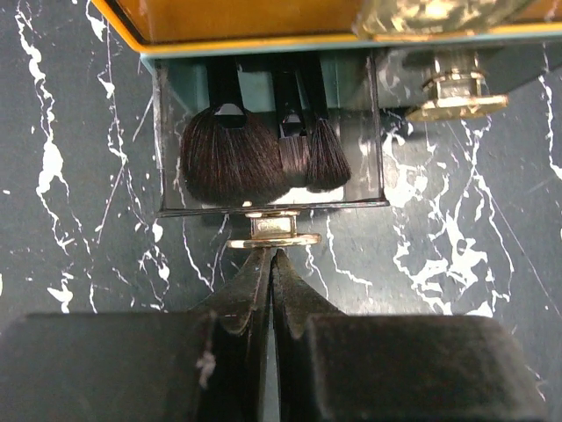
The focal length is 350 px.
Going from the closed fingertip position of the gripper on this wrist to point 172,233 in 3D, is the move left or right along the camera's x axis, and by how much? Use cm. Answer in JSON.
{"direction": "left", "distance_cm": 5.3}

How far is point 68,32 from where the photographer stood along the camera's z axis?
0.19 m

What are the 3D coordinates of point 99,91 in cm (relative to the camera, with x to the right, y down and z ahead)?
(-9.5, -6.6, 18.6)

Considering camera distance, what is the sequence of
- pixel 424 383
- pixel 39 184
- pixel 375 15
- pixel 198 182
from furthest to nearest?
pixel 39 184 → pixel 198 182 → pixel 375 15 → pixel 424 383

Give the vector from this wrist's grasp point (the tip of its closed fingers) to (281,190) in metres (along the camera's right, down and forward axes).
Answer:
(0.005, -0.028, -0.007)

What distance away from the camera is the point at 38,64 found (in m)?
0.18

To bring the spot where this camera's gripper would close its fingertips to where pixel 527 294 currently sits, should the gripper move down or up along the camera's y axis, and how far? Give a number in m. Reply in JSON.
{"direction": "down", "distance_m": 0.026}

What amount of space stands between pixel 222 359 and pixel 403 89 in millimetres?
142

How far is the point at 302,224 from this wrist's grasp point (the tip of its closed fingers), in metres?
0.04

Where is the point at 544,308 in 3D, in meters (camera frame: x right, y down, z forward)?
(0.149, 0.052, 0.188)

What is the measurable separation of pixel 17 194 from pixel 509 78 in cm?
24.6

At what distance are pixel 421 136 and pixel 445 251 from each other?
0.06 metres

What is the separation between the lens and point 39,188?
7.27 inches

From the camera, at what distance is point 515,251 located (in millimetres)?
188

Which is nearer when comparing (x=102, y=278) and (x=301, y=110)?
(x=301, y=110)

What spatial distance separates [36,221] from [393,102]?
196mm

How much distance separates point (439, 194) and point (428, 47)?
3.79 inches

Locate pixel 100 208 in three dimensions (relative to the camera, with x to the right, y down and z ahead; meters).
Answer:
(-0.094, -0.003, 0.185)

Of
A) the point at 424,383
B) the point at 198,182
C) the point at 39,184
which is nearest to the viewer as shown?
the point at 424,383

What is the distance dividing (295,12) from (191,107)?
65 mm

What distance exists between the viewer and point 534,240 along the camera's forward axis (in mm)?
188

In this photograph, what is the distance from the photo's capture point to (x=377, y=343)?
3.2 centimetres

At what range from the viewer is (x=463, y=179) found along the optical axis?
188 mm

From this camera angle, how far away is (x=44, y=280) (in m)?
0.18

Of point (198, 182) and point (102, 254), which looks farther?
point (102, 254)

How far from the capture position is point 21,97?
0.18 m

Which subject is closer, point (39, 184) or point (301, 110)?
point (301, 110)
